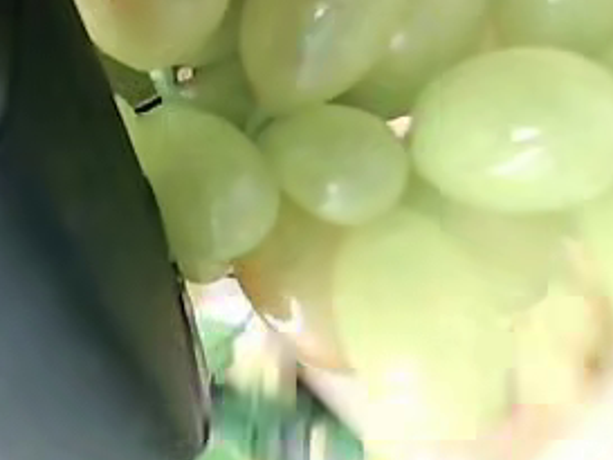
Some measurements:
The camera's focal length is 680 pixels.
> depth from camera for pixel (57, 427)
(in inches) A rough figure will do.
around 3 inches
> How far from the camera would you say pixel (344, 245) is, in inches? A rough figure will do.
around 4 inches
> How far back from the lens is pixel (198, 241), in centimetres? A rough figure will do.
around 9 centimetres
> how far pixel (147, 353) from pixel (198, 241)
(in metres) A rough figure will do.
around 0.02 metres
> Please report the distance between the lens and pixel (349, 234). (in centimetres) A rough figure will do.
around 10 centimetres
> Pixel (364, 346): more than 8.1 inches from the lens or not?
no
